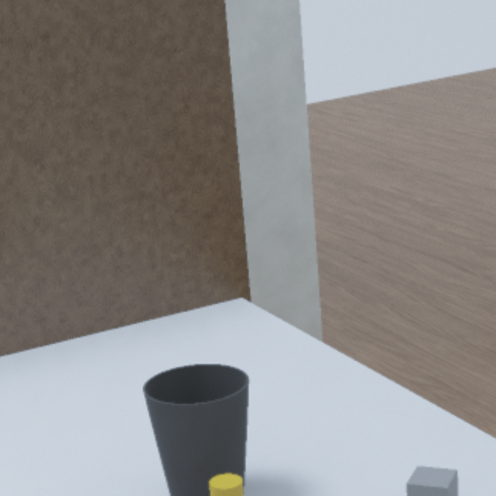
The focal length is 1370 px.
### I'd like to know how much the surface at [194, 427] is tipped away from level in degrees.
83

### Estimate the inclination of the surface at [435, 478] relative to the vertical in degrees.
89

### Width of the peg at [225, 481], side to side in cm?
2.6

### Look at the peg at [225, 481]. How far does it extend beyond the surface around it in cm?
4.0

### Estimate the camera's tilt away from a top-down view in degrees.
73

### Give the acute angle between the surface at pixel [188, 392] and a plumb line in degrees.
7

